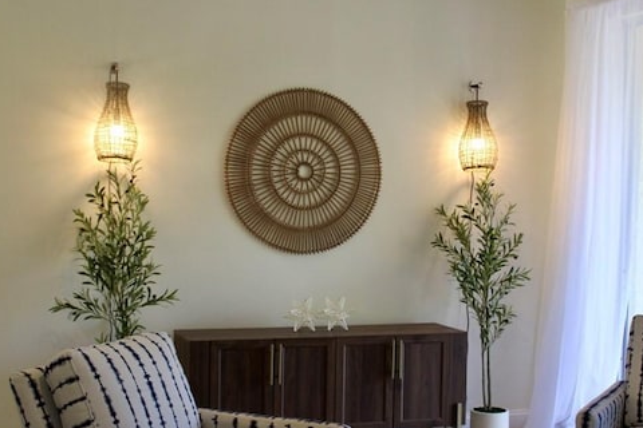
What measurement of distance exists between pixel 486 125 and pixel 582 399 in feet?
5.37

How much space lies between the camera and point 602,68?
4.60 m

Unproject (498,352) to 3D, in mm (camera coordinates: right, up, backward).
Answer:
(1062, -830, -4945)

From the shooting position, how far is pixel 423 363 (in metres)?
4.27

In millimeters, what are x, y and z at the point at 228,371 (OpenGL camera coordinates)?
(-447, -755, -3942)

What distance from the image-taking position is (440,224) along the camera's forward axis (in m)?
4.79

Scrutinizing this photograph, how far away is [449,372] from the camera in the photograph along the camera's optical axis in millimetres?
4302

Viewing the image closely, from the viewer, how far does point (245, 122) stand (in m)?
4.42

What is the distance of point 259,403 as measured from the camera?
3.97 metres

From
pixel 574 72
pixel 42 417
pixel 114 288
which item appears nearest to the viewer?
pixel 42 417

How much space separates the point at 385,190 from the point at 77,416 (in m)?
2.62

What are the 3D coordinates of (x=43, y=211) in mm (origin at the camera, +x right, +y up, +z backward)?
(-1388, 10, -4114)

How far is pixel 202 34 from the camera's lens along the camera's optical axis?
437 centimetres

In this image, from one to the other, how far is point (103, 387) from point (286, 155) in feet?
7.40

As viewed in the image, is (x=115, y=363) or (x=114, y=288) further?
(x=114, y=288)

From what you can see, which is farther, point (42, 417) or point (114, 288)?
point (114, 288)

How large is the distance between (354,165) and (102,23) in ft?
5.01

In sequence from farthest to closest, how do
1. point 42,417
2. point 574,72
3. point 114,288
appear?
point 574,72
point 114,288
point 42,417

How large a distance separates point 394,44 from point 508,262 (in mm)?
1451

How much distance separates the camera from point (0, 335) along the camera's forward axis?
404 centimetres

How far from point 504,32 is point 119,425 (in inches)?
136

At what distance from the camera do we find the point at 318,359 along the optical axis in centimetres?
408

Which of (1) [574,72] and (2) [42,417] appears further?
(1) [574,72]
